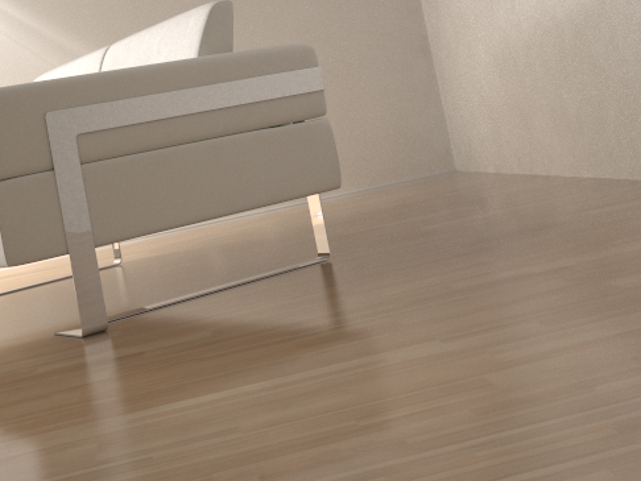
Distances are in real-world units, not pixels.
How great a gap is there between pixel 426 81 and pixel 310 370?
13.4 feet

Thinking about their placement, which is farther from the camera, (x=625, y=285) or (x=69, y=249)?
(x=69, y=249)

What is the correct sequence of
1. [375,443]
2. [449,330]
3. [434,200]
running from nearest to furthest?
[375,443]
[449,330]
[434,200]

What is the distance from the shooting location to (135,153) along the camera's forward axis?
2735mm

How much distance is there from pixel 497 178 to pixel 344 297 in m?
2.43

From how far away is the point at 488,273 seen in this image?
7.75 feet

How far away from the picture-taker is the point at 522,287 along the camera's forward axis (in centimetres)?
212

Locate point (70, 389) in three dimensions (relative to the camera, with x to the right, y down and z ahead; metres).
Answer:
(-0.42, 0.24, 2.07)

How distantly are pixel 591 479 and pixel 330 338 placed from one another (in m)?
0.97

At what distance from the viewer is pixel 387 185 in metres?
5.74

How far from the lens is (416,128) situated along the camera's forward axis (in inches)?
226

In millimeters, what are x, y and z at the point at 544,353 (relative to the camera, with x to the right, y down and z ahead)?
(297, 146, 1592)

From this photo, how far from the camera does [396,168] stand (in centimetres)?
575

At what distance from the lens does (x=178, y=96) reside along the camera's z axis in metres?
2.77

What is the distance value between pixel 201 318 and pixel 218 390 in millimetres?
788

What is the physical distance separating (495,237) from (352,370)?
1231mm

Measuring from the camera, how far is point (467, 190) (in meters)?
4.48

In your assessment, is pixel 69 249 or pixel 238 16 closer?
pixel 69 249

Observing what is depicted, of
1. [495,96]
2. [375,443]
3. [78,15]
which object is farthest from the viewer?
[78,15]

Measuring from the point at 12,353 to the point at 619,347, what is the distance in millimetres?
1527

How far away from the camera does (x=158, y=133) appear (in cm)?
275

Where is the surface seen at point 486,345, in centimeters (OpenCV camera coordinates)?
(24, 15, 171)

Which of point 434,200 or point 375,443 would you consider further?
point 434,200
